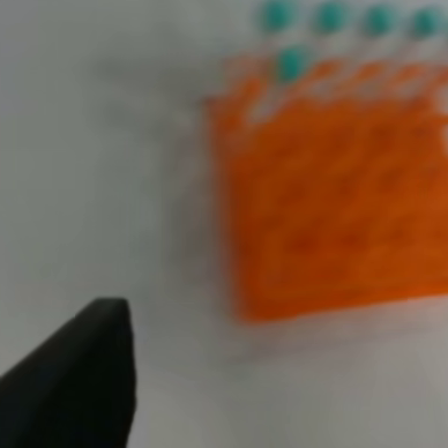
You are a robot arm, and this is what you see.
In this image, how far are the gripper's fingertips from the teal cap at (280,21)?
371 mm
